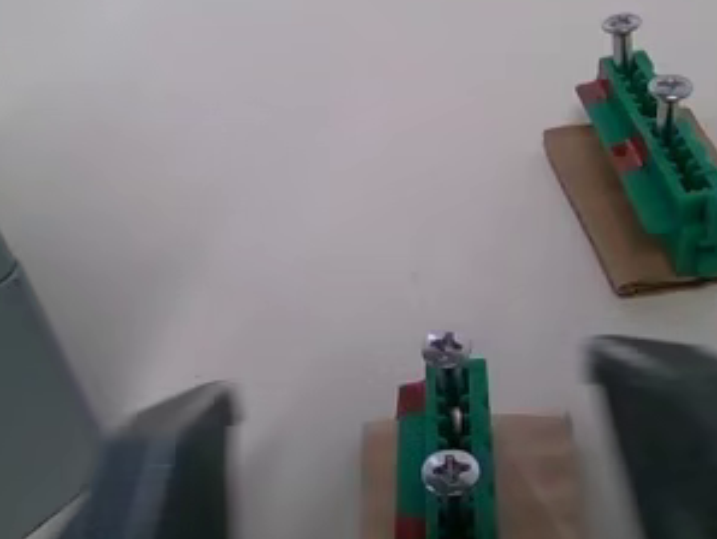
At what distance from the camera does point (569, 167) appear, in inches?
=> 6.8 inches
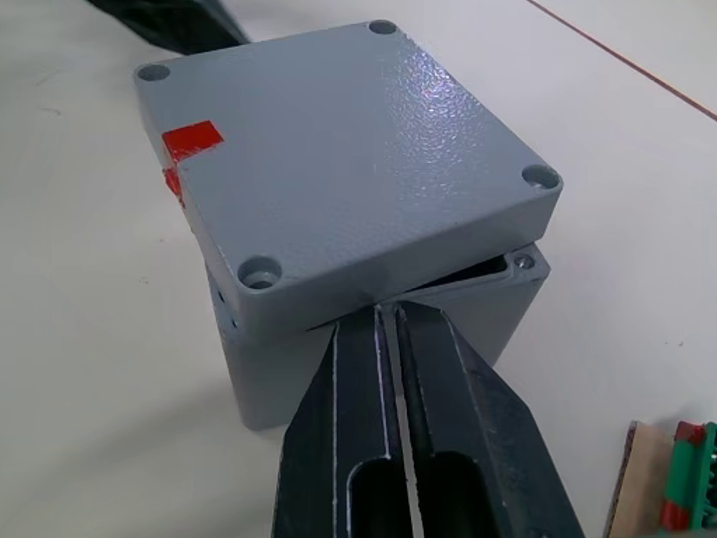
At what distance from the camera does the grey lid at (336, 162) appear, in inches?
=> 4.1 inches
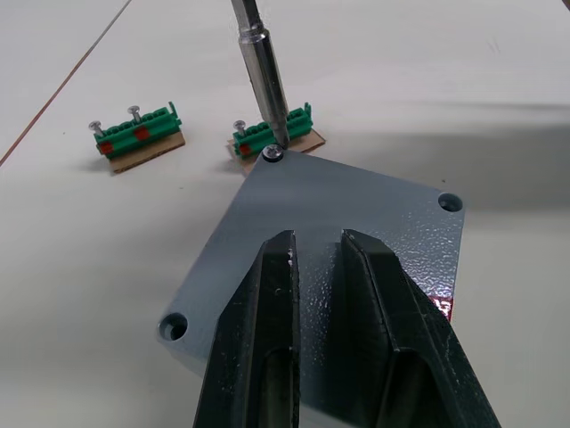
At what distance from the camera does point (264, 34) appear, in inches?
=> 3.9 inches
